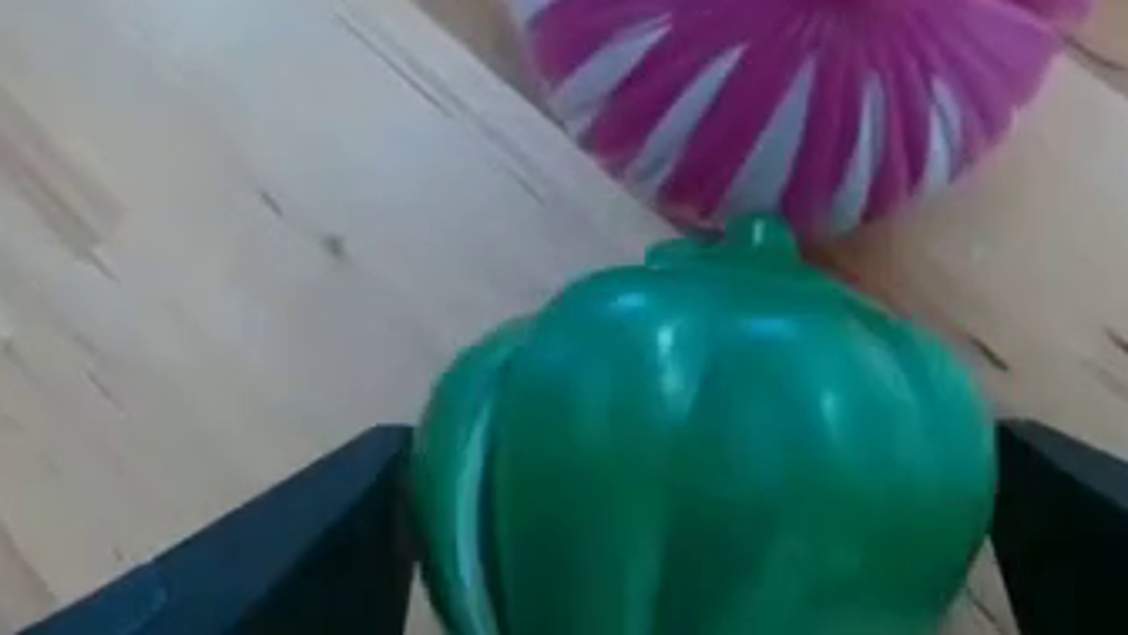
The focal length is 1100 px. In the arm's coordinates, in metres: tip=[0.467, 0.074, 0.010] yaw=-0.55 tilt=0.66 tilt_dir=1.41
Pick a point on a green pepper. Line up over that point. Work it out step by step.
Green pepper: pixel (699, 556)
Going straight down, the gripper lands at: (723, 475)
Gap right in the picture ≈ 0.003 m
Gap up in the picture ≈ -0.007 m
Picture right, in the arm's axes = (cos(yaw), sin(yaw)) = (cos(-0.55), sin(-0.55)) = (0.853, -0.523)
Picture up, in the arm's axes = (-sin(yaw), cos(yaw)) = (0.523, 0.853)
Move = gap right × picture right + gap up × picture up = 0.003 × (0.853, -0.523) + (-0.007) × (0.523, 0.853) = (-0.001, -0.008) m
New position = tip + move = (0.467, 0.074) + (-0.001, -0.008) = (0.466, 0.066) m
Distance to move = √((-0.001)² + (-0.008)²) = 0.008 m
Already lined up (within 0.02 m)? 0.008 < 0.02, so yes
